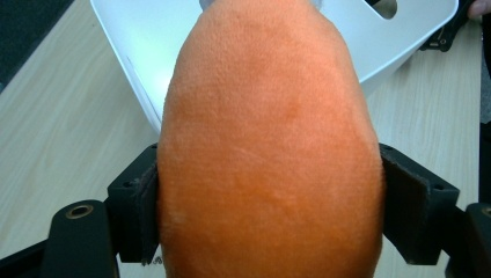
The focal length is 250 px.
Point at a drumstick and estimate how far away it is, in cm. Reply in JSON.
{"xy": [269, 151], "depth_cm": 6.3}
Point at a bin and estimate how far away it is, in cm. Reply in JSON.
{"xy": [139, 39], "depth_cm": 25.2}
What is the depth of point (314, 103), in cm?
6.6
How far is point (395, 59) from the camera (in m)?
0.172
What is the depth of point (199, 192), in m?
0.065
